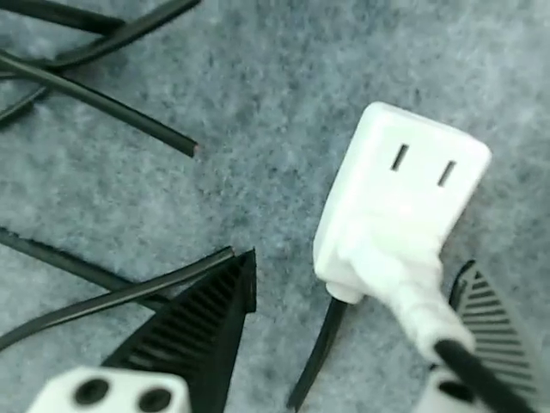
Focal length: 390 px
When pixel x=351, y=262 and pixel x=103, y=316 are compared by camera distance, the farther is pixel x=103, y=316.
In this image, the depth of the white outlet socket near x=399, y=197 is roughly 9.6 cm.
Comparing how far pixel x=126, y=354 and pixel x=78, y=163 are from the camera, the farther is pixel x=78, y=163.
